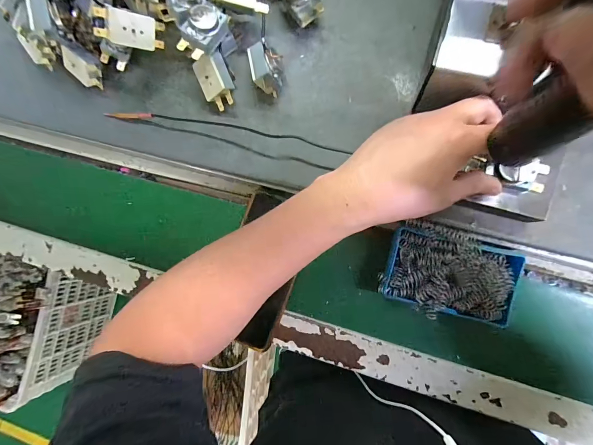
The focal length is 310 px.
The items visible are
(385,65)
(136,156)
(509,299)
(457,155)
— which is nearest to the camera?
(457,155)

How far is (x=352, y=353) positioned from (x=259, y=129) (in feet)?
0.832

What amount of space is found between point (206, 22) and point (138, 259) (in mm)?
268

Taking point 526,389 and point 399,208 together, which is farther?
point 526,389

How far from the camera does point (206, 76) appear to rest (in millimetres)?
311

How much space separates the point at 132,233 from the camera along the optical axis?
37.9 centimetres

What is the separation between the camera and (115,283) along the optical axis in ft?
1.230

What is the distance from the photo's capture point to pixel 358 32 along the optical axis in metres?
0.317

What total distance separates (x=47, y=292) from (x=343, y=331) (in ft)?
2.886

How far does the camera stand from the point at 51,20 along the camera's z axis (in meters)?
0.292

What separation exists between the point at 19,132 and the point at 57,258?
181 millimetres

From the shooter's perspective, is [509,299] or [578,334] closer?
[509,299]

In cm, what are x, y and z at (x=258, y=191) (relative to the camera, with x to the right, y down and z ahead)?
(-4.2, -3.4, 34.4)

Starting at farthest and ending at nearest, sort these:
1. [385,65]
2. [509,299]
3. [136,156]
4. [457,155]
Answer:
1. [136,156]
2. [385,65]
3. [509,299]
4. [457,155]

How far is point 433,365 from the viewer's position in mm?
313

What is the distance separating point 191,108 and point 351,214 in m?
0.226

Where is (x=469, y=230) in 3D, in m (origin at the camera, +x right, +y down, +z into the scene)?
(0.160, 0.007, 0.285)

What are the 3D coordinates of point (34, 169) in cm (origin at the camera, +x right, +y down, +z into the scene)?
(-34.2, -6.9, 41.2)

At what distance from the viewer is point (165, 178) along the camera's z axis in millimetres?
376

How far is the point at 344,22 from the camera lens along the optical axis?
32.0 centimetres

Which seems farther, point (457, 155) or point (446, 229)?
point (446, 229)

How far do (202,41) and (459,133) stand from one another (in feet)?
0.756

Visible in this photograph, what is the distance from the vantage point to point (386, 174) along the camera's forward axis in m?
0.211
